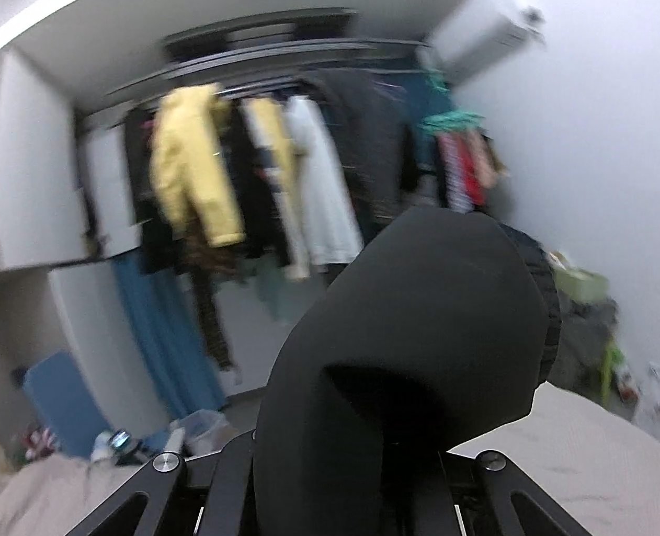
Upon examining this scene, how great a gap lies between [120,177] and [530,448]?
234.2 cm

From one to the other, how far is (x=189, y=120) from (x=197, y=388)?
1684mm

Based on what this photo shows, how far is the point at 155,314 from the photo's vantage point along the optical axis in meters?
1.86

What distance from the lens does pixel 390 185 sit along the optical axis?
132.5cm

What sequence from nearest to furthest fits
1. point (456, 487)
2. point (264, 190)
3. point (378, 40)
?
point (456, 487) → point (264, 190) → point (378, 40)

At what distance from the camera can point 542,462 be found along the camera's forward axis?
434 mm

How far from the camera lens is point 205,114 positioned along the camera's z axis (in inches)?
42.63

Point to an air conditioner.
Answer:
(484,29)

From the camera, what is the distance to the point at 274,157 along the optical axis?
3.726ft

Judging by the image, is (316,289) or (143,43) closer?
(143,43)

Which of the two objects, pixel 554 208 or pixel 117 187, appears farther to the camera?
pixel 117 187

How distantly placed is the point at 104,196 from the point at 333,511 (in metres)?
2.23

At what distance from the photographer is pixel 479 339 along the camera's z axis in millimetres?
60

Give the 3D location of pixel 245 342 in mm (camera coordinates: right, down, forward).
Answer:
(-591, 515, 2155)

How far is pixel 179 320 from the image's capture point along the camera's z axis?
1932 mm

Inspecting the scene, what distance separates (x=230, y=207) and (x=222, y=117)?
40.6cm

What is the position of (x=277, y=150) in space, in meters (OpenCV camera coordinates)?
(-0.196, -0.451, 1.162)

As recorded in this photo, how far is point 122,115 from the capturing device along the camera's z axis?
65.59 inches
